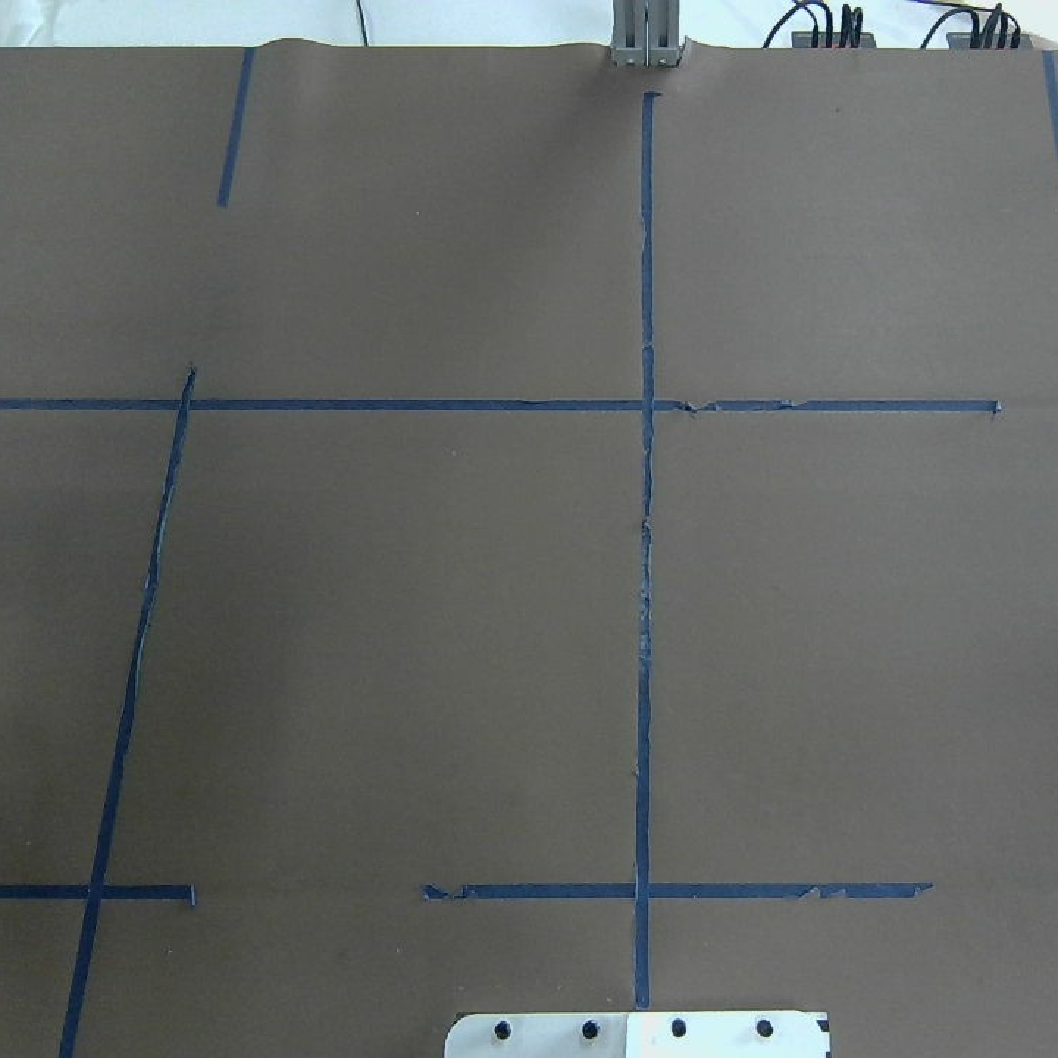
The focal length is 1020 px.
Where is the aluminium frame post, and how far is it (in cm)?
(645, 33), 99.4 cm
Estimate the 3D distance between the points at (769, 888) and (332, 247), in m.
0.682
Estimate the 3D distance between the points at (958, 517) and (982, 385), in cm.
12.9
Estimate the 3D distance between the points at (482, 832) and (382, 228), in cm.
56.3
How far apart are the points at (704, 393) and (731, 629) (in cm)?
21.4
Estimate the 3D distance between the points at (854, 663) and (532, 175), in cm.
55.2
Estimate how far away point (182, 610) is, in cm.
82.6
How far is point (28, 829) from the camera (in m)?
0.764
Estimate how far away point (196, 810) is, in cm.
77.0
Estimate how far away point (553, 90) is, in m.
1.021
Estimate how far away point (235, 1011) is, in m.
0.723
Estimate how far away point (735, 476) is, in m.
0.875
